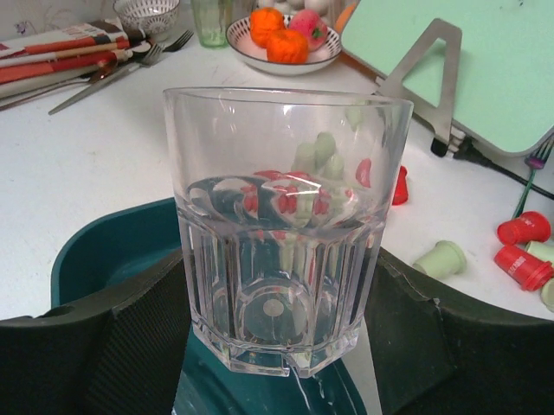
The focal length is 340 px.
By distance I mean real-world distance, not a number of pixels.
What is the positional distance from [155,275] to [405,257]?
0.303 meters

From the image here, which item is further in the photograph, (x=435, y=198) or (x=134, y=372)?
(x=435, y=198)

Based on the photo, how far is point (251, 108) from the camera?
0.077m

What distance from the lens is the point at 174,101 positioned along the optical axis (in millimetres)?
91

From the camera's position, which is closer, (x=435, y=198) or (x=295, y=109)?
(x=295, y=109)

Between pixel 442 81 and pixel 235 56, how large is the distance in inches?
14.04

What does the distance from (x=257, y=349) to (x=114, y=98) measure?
503 mm

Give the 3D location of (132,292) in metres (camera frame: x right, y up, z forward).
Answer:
(-0.039, -0.022, 0.090)

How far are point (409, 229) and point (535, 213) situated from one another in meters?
0.135

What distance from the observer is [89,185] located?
1.259ft

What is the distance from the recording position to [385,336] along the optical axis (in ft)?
0.361

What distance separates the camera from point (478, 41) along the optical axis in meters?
0.420

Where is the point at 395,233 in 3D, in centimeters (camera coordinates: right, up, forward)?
(12.7, -2.6, 37.2)

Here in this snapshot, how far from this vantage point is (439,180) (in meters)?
0.436

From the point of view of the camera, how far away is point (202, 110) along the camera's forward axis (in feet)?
0.273

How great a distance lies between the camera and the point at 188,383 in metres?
0.257

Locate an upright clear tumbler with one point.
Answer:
(286, 216)

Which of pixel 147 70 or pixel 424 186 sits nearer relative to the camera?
pixel 424 186
